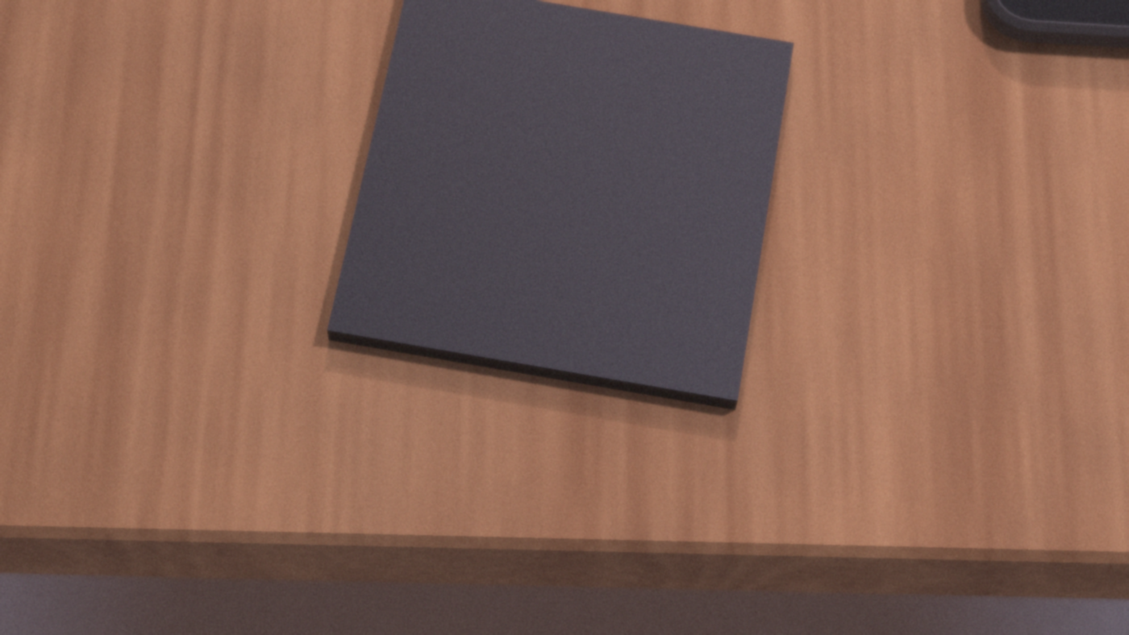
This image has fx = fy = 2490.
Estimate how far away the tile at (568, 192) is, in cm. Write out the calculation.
Actual size ≈ 8.8 cm
Endpoints: (367, 158), (764, 226)
Size in the image = √((764 - 367)² + (226 - 158)²) = 403 px
Depth = focal length × actual size / size in the image = 2490 × 8.8 / 403 = 54.4 cm
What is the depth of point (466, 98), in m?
0.551
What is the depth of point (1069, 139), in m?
0.558
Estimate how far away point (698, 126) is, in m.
0.550
